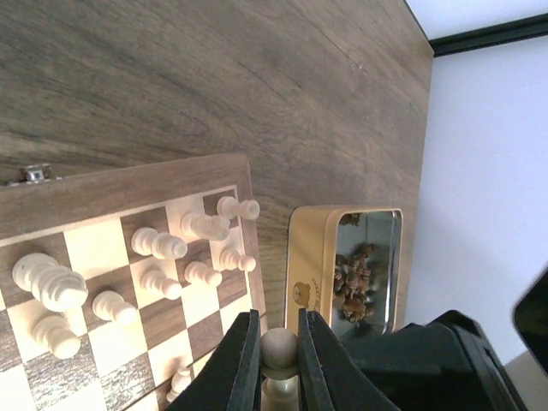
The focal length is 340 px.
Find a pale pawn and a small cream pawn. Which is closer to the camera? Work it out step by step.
Pale pawn: pixel (54, 284), depth: about 13.2 cm
Small cream pawn: pixel (109, 306), depth: about 18.4 cm
Comparison: 13.2 < 18.4
Closer: pale pawn
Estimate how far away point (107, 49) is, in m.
0.208
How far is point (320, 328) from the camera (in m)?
0.078
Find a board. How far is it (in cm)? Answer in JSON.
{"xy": [122, 368], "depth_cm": 20.4}
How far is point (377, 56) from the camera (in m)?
0.500
